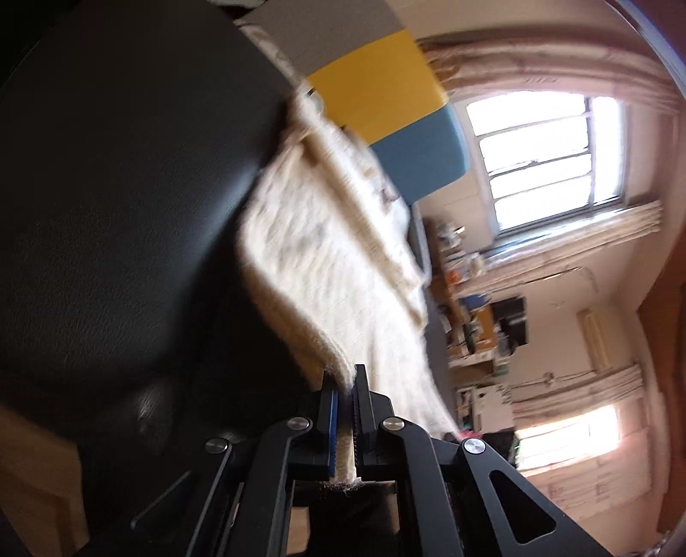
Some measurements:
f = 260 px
In terms of distance to the camera, which is greater: the point at (381, 125) or the point at (534, 271)?
the point at (534, 271)
Of the point at (479, 132) and the point at (204, 141), which has the smaller depth?
the point at (204, 141)
Next: the point at (564, 279) or the point at (432, 452), which is closer to the camera?
the point at (432, 452)
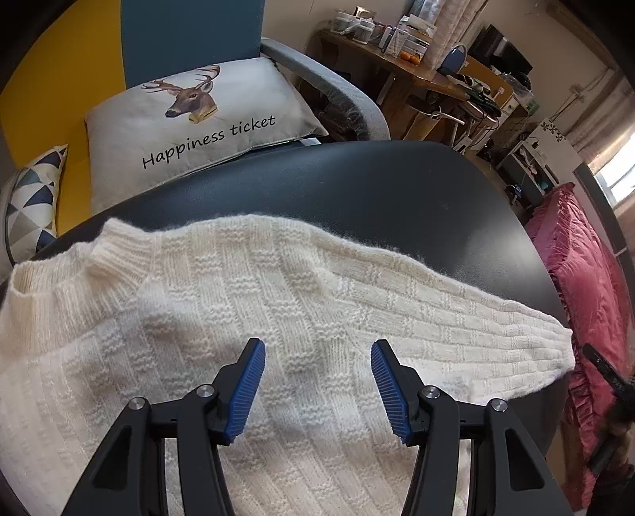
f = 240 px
In terms of distance to the camera, which is greater: the point at (418, 317) or the point at (324, 343)?
the point at (418, 317)
Of the point at (416, 398) and the point at (477, 178), which has the smaller depth?
the point at (416, 398)
Next: the point at (327, 404) or the point at (395, 156), which is closer to the camera?
the point at (327, 404)
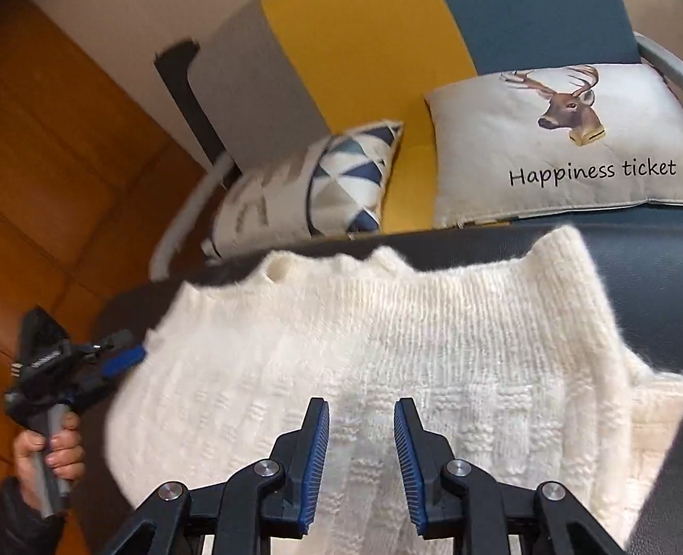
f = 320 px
In terms of distance to the camera, which is greater: the point at (296, 306) or the point at (431, 220)?
the point at (431, 220)
Of the point at (156, 236) and the point at (426, 488), which has the smaller depth?
the point at (426, 488)
Next: the point at (369, 246) or the point at (536, 185), which is closer to the camera?
the point at (369, 246)
